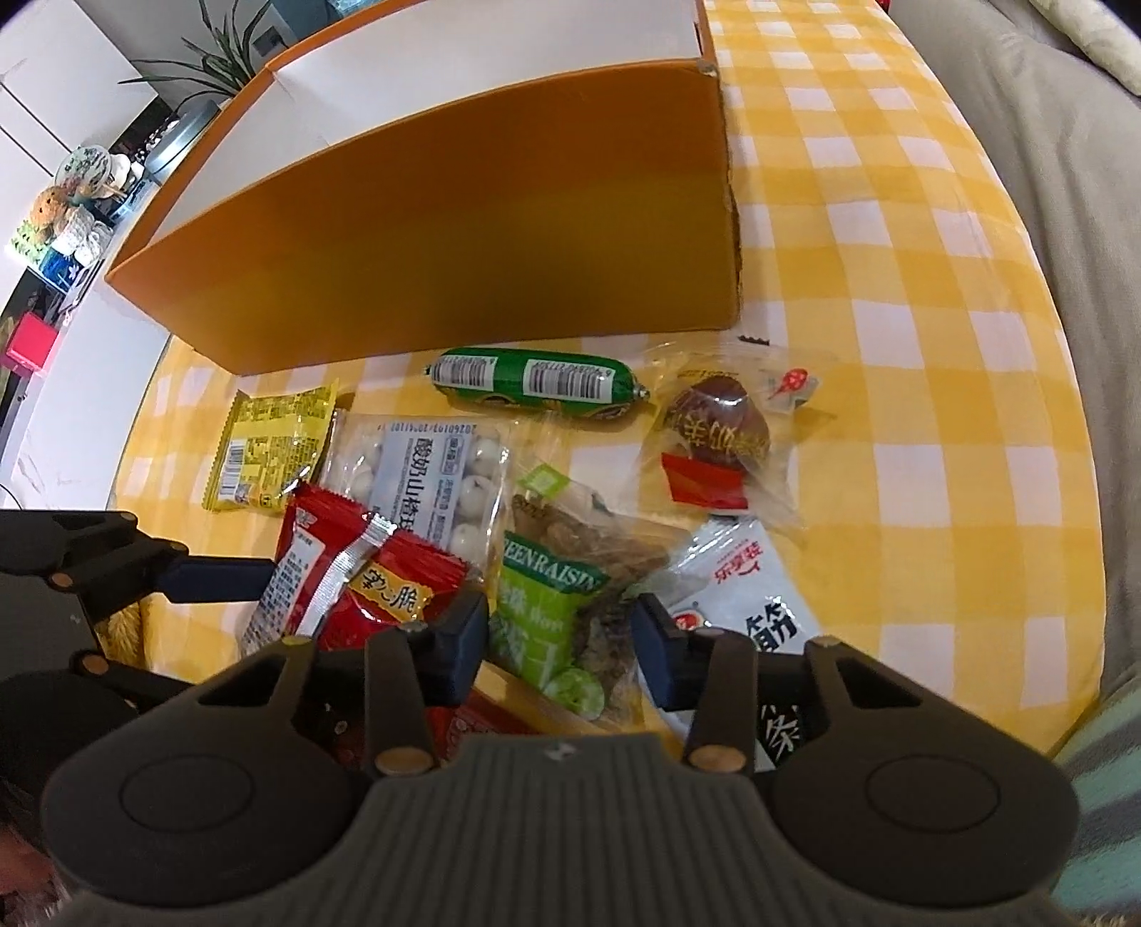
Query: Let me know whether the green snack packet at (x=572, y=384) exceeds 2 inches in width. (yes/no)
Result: No.
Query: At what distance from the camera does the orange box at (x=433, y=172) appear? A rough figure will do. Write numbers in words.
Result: Five inches.
